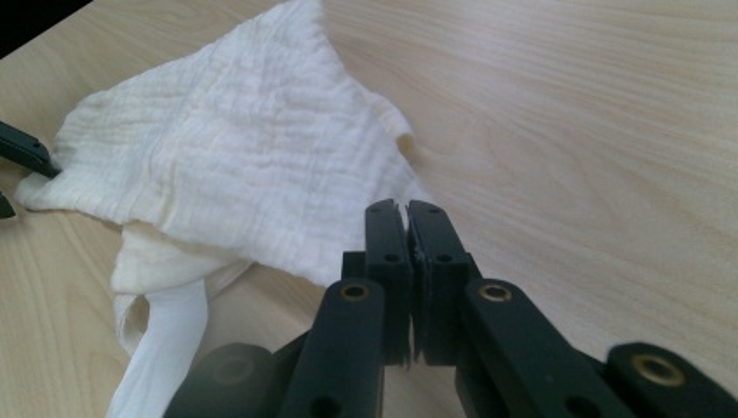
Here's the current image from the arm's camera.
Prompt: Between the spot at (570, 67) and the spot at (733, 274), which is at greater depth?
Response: The spot at (570, 67).

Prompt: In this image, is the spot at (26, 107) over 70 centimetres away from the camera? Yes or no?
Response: No.

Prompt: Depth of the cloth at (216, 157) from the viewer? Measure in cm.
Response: 16.8 centimetres.

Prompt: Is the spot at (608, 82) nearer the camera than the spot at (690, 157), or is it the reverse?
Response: The spot at (690, 157).

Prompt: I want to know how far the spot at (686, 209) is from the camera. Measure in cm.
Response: 12.7 centimetres.

